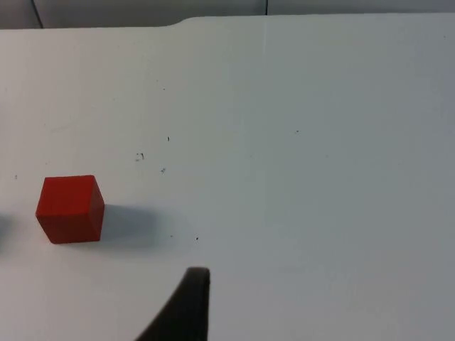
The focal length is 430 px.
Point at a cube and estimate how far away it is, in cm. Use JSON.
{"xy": [70, 209], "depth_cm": 42.1}
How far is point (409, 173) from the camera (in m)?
0.516
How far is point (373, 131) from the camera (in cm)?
56.4
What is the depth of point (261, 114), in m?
0.587
